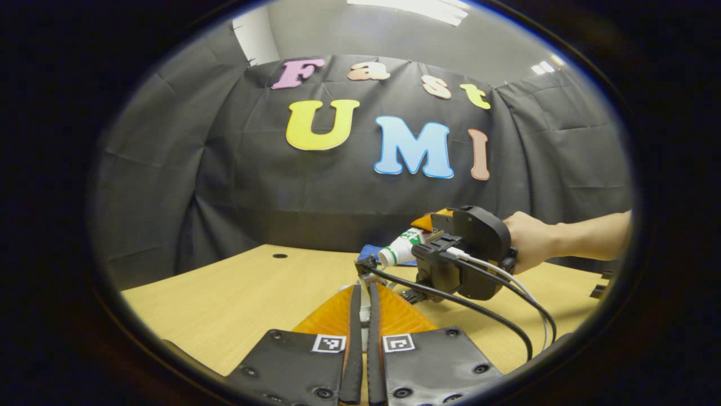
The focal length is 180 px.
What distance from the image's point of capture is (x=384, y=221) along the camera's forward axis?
0.780m

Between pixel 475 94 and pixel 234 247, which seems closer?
pixel 234 247

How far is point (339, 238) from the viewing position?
30.77 inches

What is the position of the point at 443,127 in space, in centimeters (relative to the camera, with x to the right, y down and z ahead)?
(43.8, -49.8, 80.9)

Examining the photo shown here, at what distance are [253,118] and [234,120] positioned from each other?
142mm

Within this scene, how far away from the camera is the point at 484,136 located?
0.814 metres

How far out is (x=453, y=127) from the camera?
0.813 meters

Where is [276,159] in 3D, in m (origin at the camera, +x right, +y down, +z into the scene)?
(-0.400, -0.261, 0.746)

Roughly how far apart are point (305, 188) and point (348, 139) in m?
0.323

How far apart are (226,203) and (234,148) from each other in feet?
1.083

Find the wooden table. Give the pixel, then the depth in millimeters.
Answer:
[225, 299], 246 millimeters

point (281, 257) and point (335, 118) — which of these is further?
point (335, 118)

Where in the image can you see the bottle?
[397, 250]

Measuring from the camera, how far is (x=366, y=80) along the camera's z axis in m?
0.801

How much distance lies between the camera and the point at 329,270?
534mm

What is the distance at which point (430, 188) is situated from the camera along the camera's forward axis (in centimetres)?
78.9

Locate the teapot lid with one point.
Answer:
(365, 316)

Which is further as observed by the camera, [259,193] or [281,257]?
[259,193]

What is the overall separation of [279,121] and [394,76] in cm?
75.3

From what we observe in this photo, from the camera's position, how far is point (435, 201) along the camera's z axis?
0.790 metres
